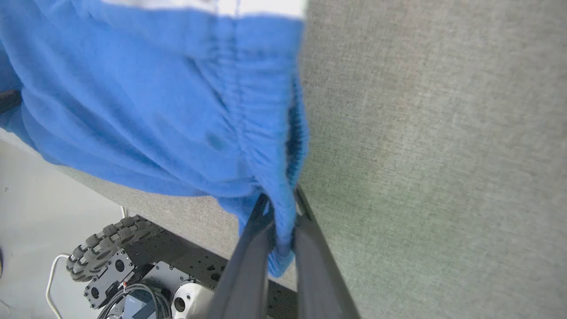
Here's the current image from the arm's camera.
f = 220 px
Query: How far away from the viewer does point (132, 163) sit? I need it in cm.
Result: Around 14.3 cm.
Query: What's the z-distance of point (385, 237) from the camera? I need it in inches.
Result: Around 4.6 in.
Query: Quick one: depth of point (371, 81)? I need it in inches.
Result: Around 4.1 in.
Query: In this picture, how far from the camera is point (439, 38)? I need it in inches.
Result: Around 3.7 in.
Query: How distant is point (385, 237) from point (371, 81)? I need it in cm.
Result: Around 8.1 cm.
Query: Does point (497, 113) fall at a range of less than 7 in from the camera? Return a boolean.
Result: True
